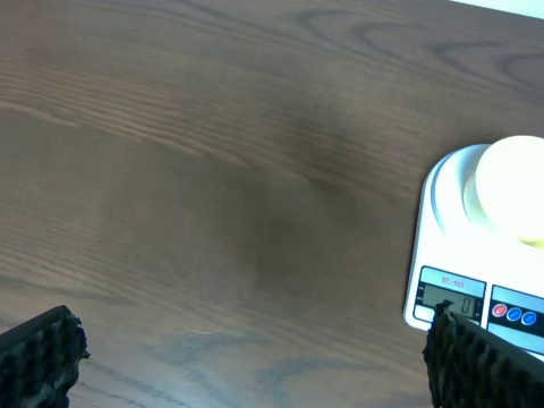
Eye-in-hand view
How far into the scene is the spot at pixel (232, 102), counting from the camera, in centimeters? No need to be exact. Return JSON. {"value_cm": 47}
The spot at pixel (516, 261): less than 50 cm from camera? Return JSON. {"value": true}
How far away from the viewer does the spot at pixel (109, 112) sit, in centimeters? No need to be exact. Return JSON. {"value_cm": 46}
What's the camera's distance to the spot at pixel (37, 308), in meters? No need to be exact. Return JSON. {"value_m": 0.37}
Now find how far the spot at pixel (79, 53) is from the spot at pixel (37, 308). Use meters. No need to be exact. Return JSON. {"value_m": 0.34}
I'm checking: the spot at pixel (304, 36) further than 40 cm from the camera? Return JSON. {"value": true}
